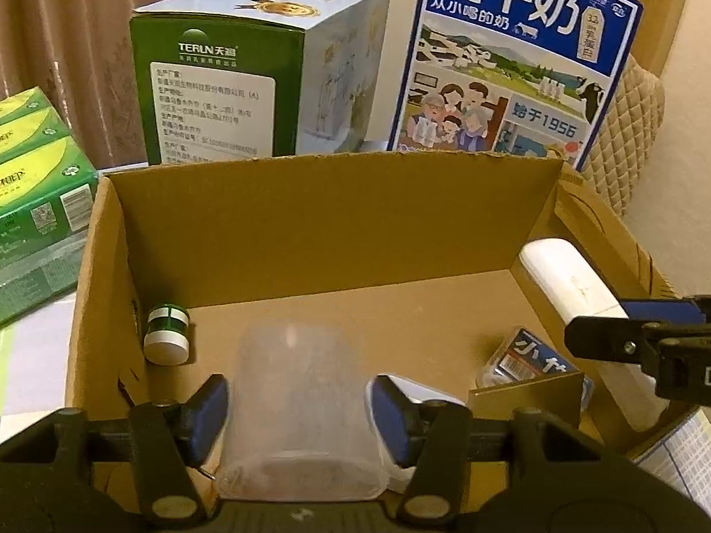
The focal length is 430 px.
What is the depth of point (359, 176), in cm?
25.6
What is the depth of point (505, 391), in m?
0.223
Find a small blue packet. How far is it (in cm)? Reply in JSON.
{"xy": [526, 356], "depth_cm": 27.7}
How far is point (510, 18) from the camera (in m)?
0.327
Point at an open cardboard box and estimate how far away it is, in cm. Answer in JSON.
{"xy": [325, 206], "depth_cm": 26.9}
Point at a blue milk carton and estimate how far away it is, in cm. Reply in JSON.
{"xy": [515, 50], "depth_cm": 34.7}
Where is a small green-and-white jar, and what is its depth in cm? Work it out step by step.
Position in the image: (167, 325)
Endpoints: (166, 305), (166, 366)
Apparent size = 366 − 305 = 61 px
Physical size ≈ 4.1 cm
Distance from the camera = focal length × physical size ÷ apparent size = 430 × 4.1 ÷ 61 = 28.9 cm
